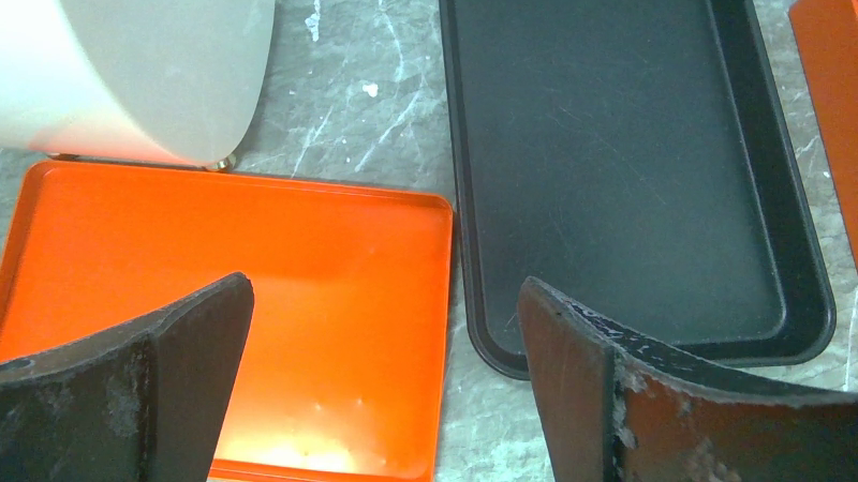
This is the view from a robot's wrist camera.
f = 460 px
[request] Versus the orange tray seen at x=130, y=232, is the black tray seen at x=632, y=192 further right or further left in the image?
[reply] Right.
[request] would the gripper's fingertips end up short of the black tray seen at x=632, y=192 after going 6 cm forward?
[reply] Yep.
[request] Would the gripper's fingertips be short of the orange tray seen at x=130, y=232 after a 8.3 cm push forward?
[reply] Yep.
